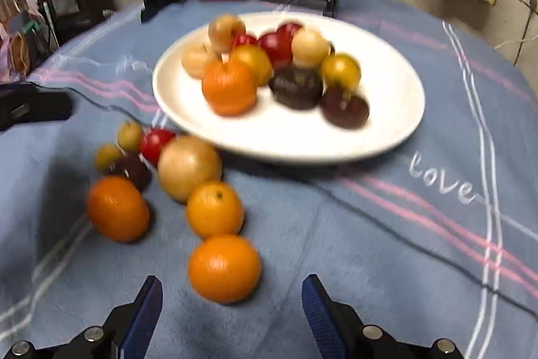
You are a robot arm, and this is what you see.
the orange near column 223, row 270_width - 4 cm
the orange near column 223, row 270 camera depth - 13 cm
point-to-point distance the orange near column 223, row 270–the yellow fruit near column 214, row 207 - 4 cm
